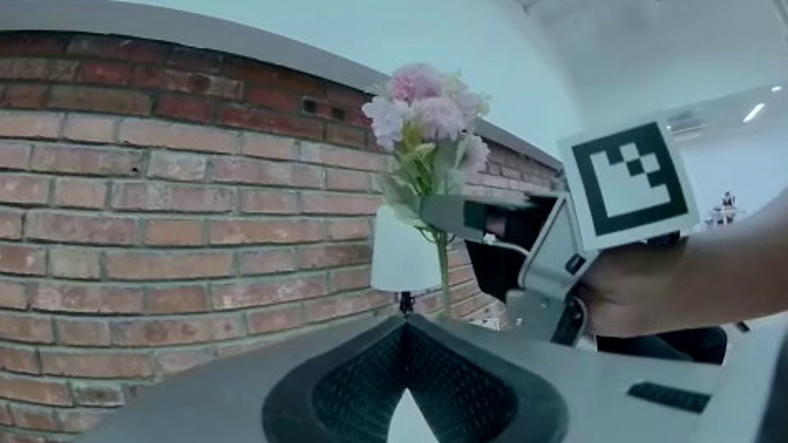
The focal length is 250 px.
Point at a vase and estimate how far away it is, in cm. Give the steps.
Position in the image: (402, 249)
Edges: (374, 248), (437, 248)
Apparent span = 437 - 374 = 63 px
Actual span ≈ 13.0 cm
Depth = focal length · actual span / apparent span = 250 · 13.0 / 63 = 51.6 cm
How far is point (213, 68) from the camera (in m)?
0.403
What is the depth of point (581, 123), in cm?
231.5
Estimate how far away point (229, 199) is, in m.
0.415
